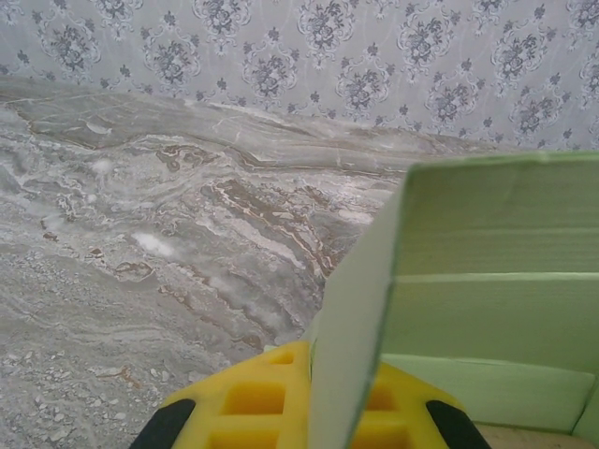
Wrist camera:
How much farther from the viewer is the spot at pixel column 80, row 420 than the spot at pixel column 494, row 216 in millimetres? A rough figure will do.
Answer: approximately 76 mm
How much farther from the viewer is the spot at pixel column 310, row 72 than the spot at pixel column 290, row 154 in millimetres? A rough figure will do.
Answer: approximately 77 mm
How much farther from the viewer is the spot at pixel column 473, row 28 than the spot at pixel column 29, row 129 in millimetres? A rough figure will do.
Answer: approximately 78 mm
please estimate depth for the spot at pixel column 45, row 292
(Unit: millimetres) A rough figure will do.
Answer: approximately 203 mm
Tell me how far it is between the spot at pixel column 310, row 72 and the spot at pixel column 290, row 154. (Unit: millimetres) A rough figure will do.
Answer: approximately 140 mm
